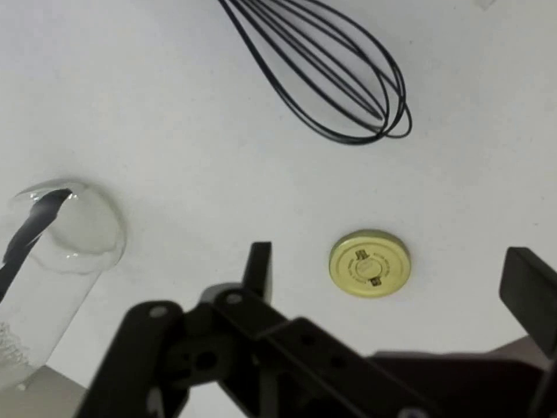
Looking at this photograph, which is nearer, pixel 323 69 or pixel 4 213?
pixel 323 69

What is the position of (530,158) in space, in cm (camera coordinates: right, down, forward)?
(17.7, -3.5, 28.6)

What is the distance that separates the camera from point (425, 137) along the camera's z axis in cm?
29.1

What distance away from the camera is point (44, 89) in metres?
0.317

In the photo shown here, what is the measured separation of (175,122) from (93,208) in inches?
4.09

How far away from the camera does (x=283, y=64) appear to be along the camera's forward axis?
280 millimetres

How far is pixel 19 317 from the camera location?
260 millimetres

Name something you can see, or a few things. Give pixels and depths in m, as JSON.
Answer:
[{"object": "yellow-green lid", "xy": [369, 264], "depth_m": 0.350}]

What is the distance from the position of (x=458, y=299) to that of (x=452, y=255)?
0.051 meters

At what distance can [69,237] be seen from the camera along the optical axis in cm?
33.9

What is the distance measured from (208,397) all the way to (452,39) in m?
0.451

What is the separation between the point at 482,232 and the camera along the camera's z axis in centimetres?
32.6

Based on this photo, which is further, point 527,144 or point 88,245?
point 88,245

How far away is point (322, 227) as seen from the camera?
13.65 inches

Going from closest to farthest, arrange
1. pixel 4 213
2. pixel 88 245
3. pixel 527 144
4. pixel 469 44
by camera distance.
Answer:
1. pixel 469 44
2. pixel 527 144
3. pixel 88 245
4. pixel 4 213

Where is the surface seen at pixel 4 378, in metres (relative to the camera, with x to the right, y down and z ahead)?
(-0.143, 0.089, 0.236)

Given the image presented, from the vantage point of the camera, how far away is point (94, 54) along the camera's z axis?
29.7 centimetres

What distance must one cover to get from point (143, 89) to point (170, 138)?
39 mm
